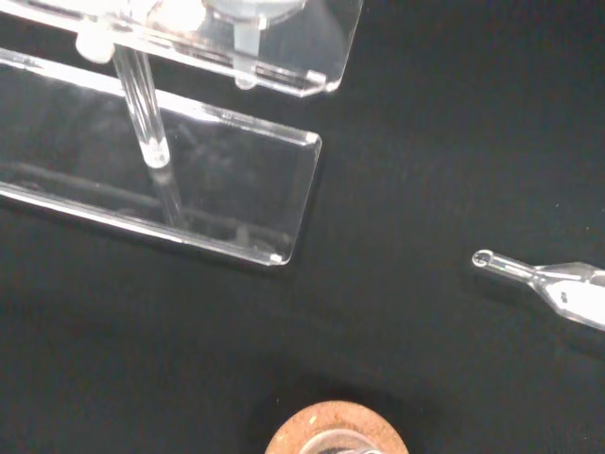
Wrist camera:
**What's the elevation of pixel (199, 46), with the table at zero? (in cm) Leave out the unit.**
17.2

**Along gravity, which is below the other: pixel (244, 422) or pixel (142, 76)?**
pixel (244, 422)

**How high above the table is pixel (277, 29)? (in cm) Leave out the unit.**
17.5

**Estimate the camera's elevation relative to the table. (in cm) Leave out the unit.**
34.1

